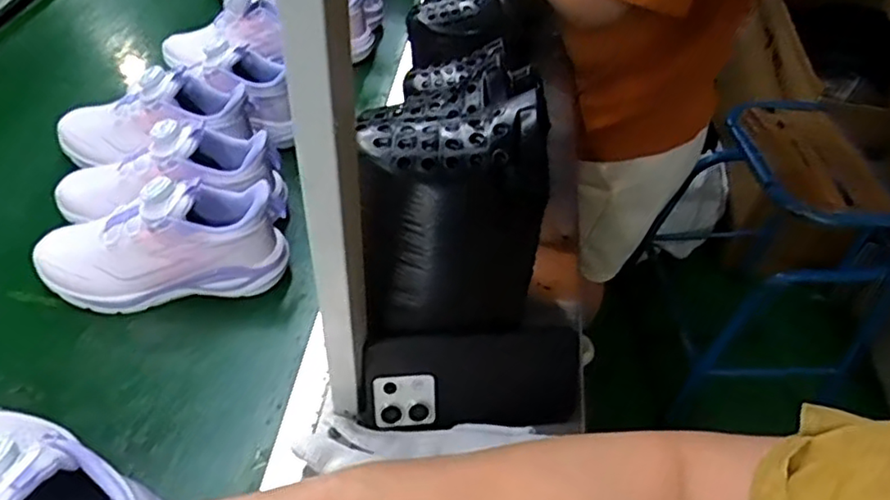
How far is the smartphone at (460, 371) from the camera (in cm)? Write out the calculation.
Edge pixels: (363, 380), (579, 374)
Physical span across the view ~ 16.8 cm
Apparent span = sqrt((579 - 363)**2 + (380 - 374)**2) = 216 px
Focal length ~ 640 px
Distance = focal length * physical span / apparent span = 640 * 16.8 / 216 = 49.8 cm
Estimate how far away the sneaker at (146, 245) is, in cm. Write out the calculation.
Edge pixels: (34, 266), (280, 230)
Physical span across the view ~ 22.8 cm
Apparent span = sqrt((280 - 34)**2 + (266 - 230)**2) = 249 px
Distance = focal length * physical span / apparent span = 640 * 22.8 / 249 = 58.6 cm
